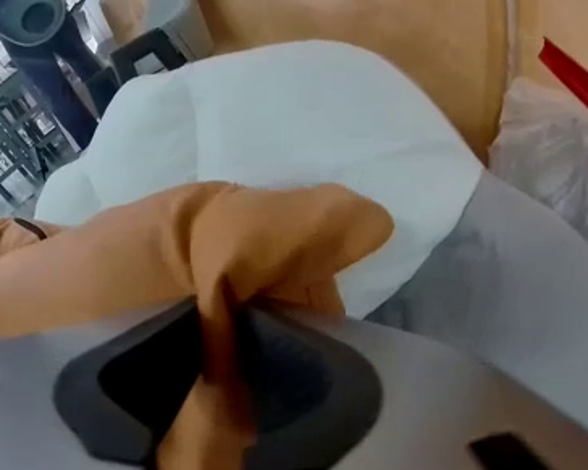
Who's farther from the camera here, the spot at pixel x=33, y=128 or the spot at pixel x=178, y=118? spot at pixel x=33, y=128
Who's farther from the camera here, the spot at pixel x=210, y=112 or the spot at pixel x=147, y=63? spot at pixel x=147, y=63
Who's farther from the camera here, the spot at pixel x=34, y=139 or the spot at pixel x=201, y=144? spot at pixel x=34, y=139
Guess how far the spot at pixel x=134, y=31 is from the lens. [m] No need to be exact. 0.69
